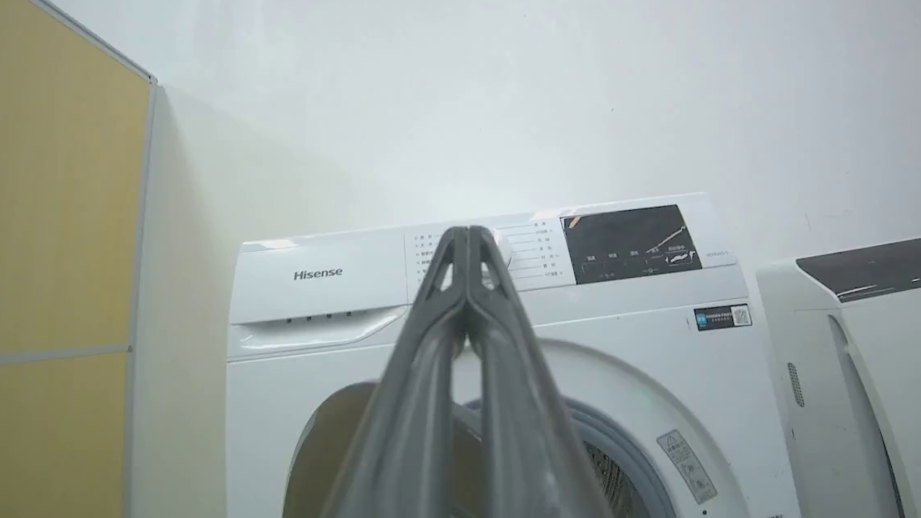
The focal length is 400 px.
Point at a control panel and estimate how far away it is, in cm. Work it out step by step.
Position in the image: (632, 244)
Endpoints: (568, 252), (690, 235)
Span in the image = √((690 - 568)² + (252 - 235)²) = 123 px
True span ≈ 15.3 cm
Depth = focal length × true span / span in the image = 400 × 15.3 / 123 = 49.8 cm
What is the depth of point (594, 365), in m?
0.444
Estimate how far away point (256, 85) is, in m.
0.945
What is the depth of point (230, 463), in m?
0.397
